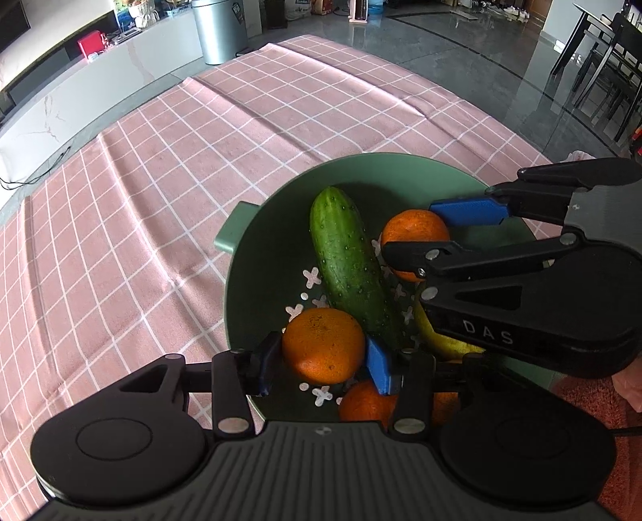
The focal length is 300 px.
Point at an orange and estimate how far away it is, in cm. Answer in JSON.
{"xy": [323, 344], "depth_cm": 13.6}
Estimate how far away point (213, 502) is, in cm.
3.6
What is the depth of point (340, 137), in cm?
30.9
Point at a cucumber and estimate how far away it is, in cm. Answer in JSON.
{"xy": [348, 261], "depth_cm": 17.3}
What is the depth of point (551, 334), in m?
0.06
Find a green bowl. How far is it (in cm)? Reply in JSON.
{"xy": [249, 257], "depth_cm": 16.2}
